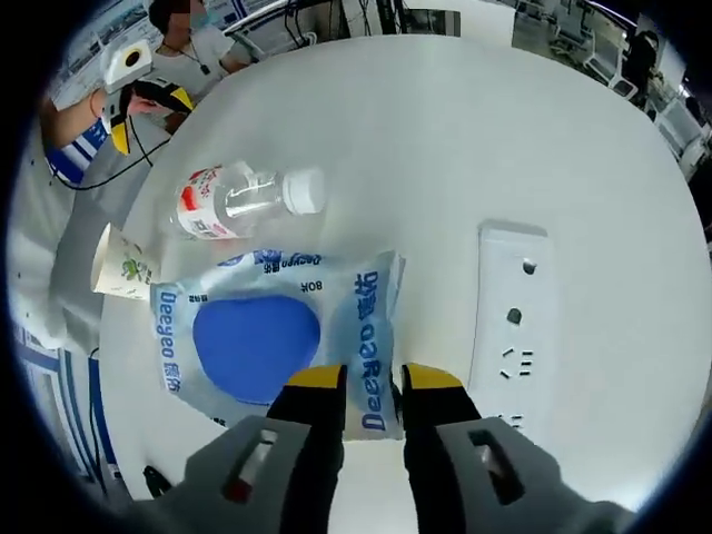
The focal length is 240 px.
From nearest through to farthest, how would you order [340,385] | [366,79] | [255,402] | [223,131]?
1. [340,385]
2. [255,402]
3. [366,79]
4. [223,131]

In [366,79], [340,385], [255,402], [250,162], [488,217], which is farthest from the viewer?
[366,79]

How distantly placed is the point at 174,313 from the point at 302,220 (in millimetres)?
145

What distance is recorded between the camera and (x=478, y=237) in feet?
0.472

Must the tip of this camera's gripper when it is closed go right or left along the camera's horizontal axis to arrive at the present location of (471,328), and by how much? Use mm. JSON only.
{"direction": "right", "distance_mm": 49}

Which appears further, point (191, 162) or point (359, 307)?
point (191, 162)

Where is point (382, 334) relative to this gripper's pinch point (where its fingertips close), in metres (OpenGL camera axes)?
(-0.005, 0.019, 0.018)

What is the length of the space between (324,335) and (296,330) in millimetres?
17

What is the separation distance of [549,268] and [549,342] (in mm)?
50

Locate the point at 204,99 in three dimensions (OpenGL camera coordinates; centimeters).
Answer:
(-41.3, 39.6, -37.0)

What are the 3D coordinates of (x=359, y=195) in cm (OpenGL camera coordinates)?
(-0.7, 4.7, -17.1)

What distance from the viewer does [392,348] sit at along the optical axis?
0.344 ft

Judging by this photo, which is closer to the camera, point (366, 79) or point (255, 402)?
point (255, 402)

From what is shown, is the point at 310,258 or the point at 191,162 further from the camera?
the point at 191,162

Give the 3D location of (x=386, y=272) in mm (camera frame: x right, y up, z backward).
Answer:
(9, -7, -130)

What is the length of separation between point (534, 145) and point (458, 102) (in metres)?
0.091

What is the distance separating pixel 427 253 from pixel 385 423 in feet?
0.336

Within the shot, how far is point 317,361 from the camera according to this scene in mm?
125

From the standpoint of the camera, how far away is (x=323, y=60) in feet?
0.960

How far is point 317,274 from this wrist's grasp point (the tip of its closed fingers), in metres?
0.067

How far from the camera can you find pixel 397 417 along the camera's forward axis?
0.090m

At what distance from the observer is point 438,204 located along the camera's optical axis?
0.157 metres

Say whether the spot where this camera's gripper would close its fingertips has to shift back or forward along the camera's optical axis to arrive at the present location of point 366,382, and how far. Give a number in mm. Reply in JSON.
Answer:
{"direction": "back", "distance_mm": 26}

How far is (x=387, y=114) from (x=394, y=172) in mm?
83

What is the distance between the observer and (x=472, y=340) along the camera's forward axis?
0.123m

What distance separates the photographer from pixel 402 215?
15.9 cm

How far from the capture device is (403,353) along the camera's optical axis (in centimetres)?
12.7
